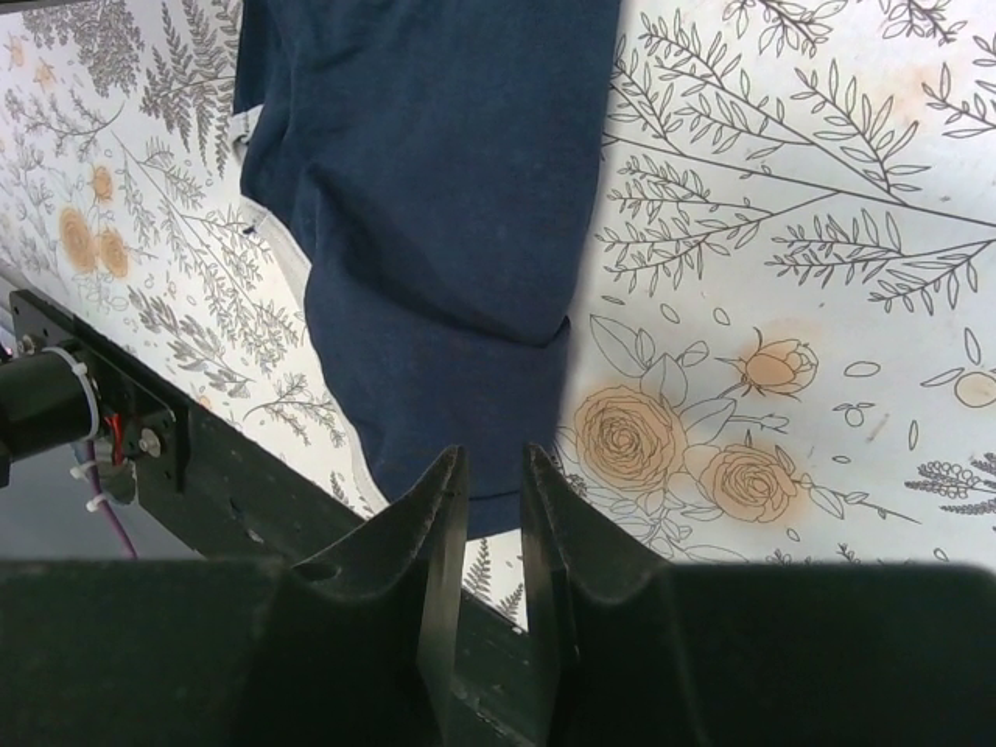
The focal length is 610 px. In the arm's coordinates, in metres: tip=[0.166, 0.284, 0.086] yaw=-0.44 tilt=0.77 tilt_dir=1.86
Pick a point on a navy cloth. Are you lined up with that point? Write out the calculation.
Navy cloth: pixel (424, 151)
Where the gripper would land if lowered straight down: (611, 380)
Offset right in the picture ≈ -0.065 m
Offset up in the picture ≈ 0.073 m
Picture right, in the arm's axes = (cos(yaw), sin(yaw)) = (cos(-0.44), sin(-0.44)) = (0.905, -0.426)
Picture up, in the arm's axes = (-sin(yaw), cos(yaw)) = (0.426, 0.905)
Move = offset right * picture right + offset up * picture up = -0.065 * (0.905, -0.426) + 0.073 * (0.426, 0.905) = (-0.028, 0.094) m
Goal = tip + move = (0.166, 0.284) + (-0.028, 0.094) = (0.138, 0.378) m
Distance to move = sqrt((-0.028)^2 + 0.094^2) = 0.098 m
Lined up (within 0.02 m)? 0.098 >= 0.02, so no
